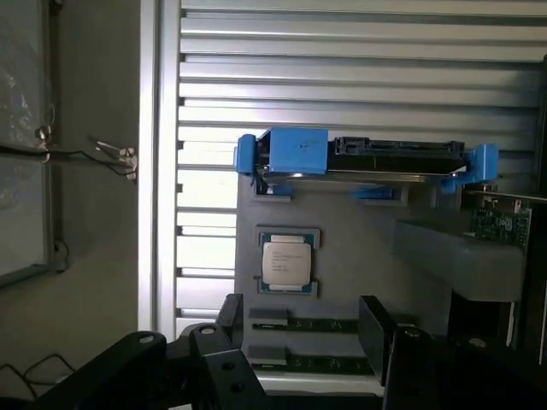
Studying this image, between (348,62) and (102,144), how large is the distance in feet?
3.381

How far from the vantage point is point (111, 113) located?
1.111 metres

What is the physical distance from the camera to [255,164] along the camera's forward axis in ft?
0.517

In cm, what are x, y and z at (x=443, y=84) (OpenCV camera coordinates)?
(15.5, -11.3, 30.3)

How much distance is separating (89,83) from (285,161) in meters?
1.206

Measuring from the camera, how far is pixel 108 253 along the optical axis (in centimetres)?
115.2

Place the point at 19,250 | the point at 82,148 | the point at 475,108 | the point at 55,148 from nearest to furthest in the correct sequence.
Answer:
the point at 475,108 → the point at 55,148 → the point at 19,250 → the point at 82,148

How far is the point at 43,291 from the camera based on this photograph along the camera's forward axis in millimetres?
1171

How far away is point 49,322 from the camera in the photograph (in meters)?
1.179

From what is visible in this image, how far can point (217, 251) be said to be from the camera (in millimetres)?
317

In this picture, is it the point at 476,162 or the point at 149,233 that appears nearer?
the point at 476,162

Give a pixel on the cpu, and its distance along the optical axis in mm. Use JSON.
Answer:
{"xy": [288, 262], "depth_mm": 294}

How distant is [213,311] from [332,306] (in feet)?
0.370

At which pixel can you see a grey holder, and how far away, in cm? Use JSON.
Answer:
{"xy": [314, 238], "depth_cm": 29.7}

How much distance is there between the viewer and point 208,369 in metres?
0.078

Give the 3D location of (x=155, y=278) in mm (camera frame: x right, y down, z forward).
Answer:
(-113, 67, 322)

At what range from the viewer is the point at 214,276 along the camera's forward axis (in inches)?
12.56

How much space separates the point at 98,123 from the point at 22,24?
0.333 metres

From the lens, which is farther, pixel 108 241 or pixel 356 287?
pixel 108 241
